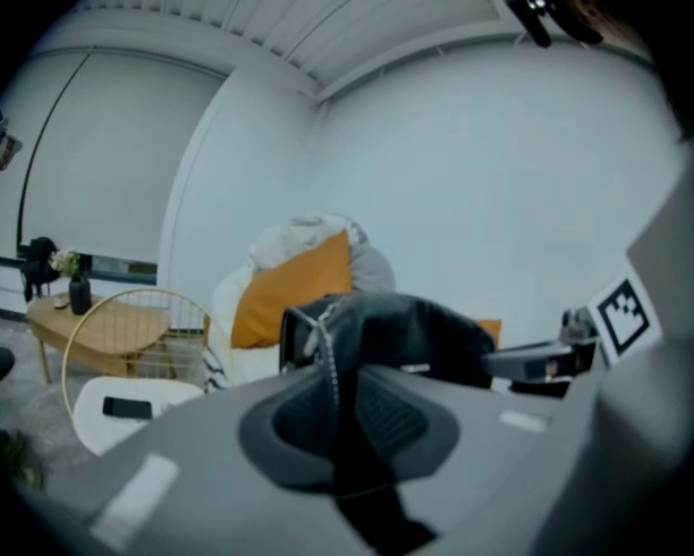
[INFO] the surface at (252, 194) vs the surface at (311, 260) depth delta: 71 cm
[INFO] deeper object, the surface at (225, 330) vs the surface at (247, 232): the surface at (247, 232)
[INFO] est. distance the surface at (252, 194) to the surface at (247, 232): 32 cm
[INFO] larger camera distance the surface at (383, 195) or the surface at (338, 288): the surface at (383, 195)
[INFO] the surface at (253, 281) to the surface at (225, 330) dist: 23 cm
